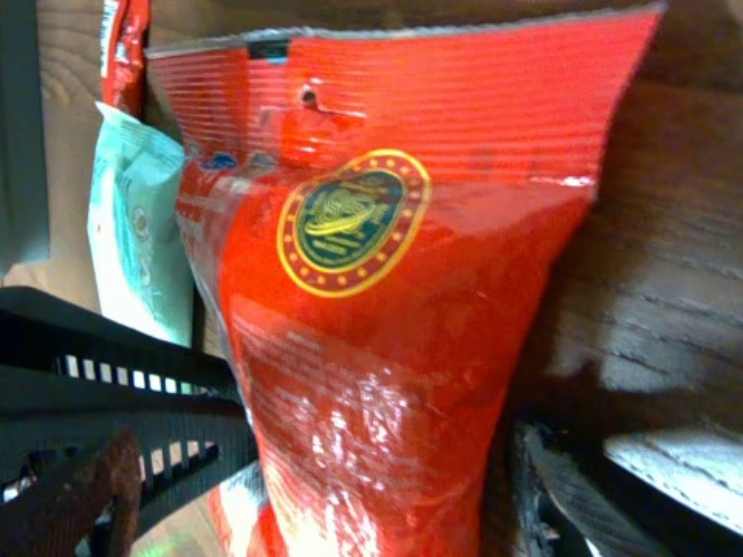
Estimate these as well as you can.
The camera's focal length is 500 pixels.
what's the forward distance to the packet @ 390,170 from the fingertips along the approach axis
Looks like 2.6 centimetres.
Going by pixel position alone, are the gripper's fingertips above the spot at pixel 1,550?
Yes.
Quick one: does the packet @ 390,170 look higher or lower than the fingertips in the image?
The packet @ 390,170 is higher in the image.
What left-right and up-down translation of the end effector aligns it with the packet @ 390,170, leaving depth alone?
Move 1.5 centimetres to the right and 4.9 centimetres up.
